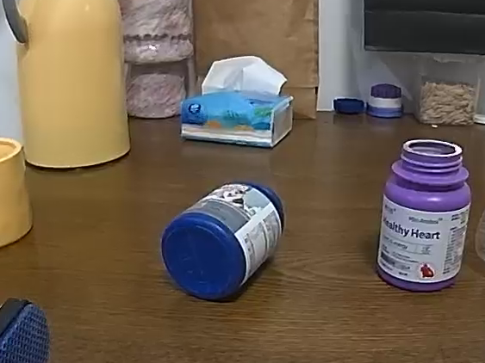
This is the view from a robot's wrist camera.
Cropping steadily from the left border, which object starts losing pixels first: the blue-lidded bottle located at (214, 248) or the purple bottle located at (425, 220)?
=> The blue-lidded bottle.
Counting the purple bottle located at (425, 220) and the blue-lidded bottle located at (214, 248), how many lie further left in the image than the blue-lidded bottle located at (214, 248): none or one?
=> None.
